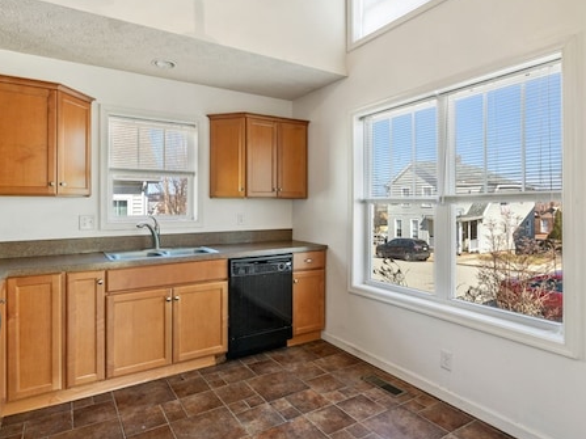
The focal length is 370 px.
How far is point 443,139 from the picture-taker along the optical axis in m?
2.65

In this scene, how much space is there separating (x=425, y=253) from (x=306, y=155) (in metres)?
1.68

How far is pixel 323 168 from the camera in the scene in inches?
148

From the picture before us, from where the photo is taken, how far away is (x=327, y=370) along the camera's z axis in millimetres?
3066

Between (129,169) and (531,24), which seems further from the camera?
(129,169)

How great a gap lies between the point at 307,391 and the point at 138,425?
1136 millimetres

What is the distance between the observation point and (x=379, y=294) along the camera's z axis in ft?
10.2

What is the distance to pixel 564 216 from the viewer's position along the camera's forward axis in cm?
197

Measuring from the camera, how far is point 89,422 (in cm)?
234

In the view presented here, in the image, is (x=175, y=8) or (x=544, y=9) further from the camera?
(x=175, y=8)

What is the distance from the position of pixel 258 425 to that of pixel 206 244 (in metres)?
1.87

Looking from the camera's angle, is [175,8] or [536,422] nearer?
[536,422]

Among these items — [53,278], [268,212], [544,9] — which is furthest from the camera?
[268,212]

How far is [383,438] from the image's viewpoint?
2.17m

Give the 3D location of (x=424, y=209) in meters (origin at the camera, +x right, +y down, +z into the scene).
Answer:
(1.01, -0.08, 2.89)

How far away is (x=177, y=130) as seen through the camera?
3.63 meters

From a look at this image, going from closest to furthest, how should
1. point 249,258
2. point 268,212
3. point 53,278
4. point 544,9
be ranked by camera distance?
point 544,9, point 53,278, point 249,258, point 268,212

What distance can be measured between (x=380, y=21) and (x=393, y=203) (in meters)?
1.55

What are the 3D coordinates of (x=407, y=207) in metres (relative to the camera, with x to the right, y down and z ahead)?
(0.92, -0.10, 3.04)

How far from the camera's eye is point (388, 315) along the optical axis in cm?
304

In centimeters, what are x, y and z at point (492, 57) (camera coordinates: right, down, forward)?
(121, -99, 228)

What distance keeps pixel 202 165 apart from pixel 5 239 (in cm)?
170

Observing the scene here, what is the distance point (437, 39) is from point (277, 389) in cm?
273
